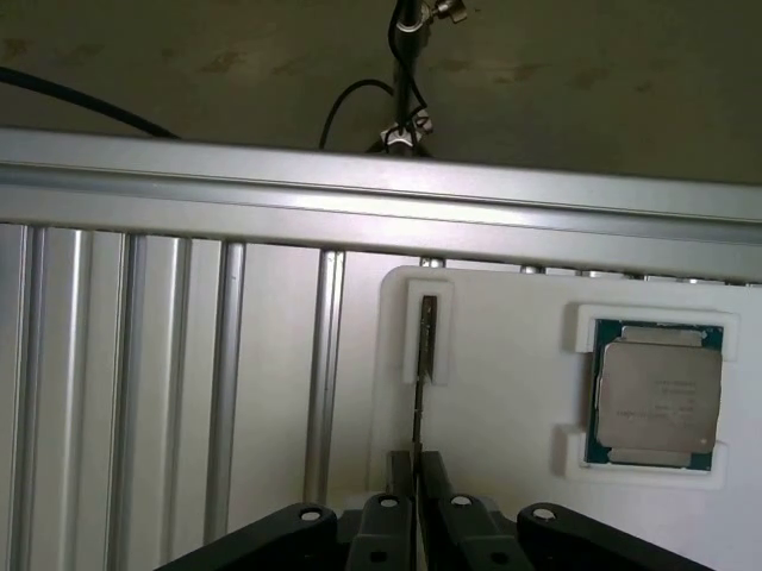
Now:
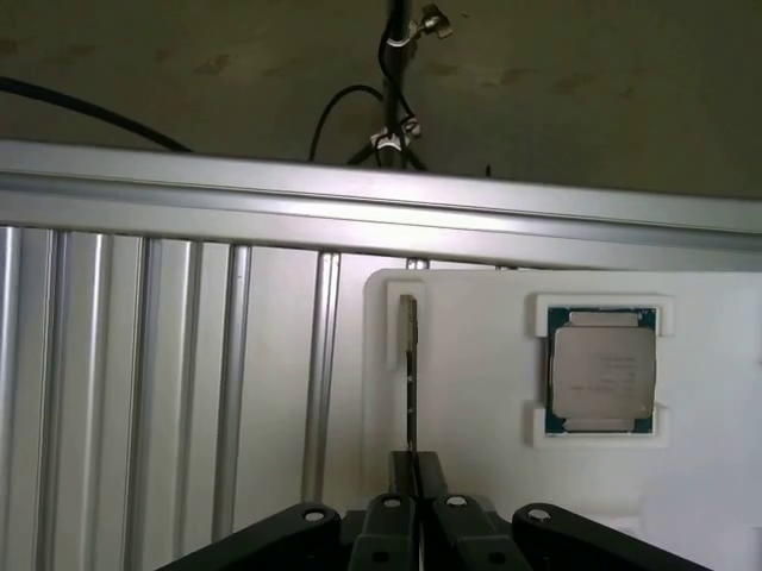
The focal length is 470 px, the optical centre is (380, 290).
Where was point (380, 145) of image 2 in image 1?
[390, 141]
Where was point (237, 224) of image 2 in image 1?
[231, 218]
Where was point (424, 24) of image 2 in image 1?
[437, 8]
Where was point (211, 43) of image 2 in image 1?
[219, 40]
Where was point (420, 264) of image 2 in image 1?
[435, 264]
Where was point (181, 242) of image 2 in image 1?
[168, 238]
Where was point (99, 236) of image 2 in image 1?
[78, 232]
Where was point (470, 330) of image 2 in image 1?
[494, 338]
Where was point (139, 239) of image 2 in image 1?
[122, 236]
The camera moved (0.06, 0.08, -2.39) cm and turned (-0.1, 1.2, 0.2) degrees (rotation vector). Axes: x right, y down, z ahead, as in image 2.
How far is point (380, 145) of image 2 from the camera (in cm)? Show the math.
In image 1: (390, 141)
Lens distortion: small
Without the rotation = (390, 141) rotated by (0.1, -1.2, -0.2) degrees = (380, 140)
Shift in y = 140 − 145 = -5 px, too small to triangulate
Depth ≈ 67.3 cm
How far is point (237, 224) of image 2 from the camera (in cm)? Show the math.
In image 1: (231, 218)
Lens distortion: small
Without the rotation = (231, 218) rotated by (0.1, -1.2, -0.2) degrees = (220, 217)
Shift in x = 220 − 237 = -17 px
Pixels from centre = 220 − 380 = -160 px
Depth = (focal length × move right − pixels from centre × move ahead) ÷ shift = (470 × 0.06 − (-160) × (-2.39)) ÷ (-17) = (28.2 − 382.4) ÷ (-17) = -354.2 ÷ (-17) = 20.8 cm
